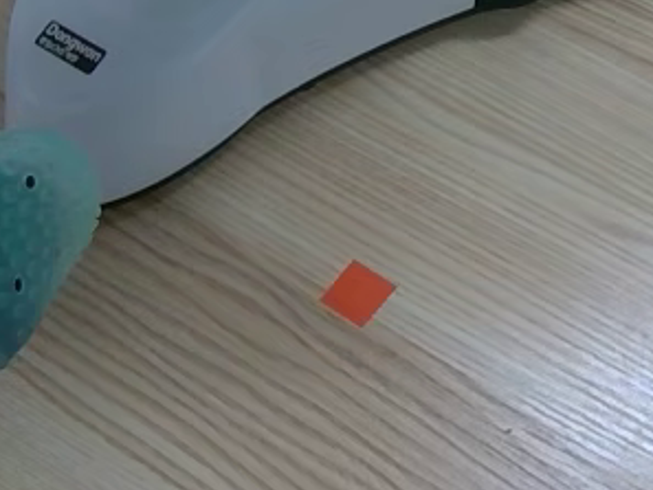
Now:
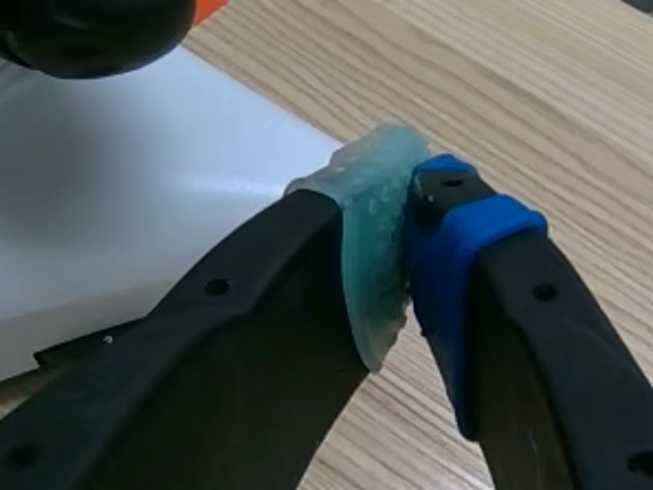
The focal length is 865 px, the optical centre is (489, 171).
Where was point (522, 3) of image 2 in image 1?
out of view
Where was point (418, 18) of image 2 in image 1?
out of view
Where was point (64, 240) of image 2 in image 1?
out of view
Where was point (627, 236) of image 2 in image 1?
out of view
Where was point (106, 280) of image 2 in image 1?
out of view
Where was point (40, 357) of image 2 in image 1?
out of view
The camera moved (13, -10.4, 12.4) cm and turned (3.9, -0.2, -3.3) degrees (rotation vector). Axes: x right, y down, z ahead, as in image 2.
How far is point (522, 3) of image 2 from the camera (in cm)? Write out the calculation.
Same point in image 1: out of view, so can't triangulate
Estimated depth ≈ 39.0 cm
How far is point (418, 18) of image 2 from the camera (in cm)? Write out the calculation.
Same point in image 1: out of view, so can't triangulate
Estimated depth ≈ 37.5 cm
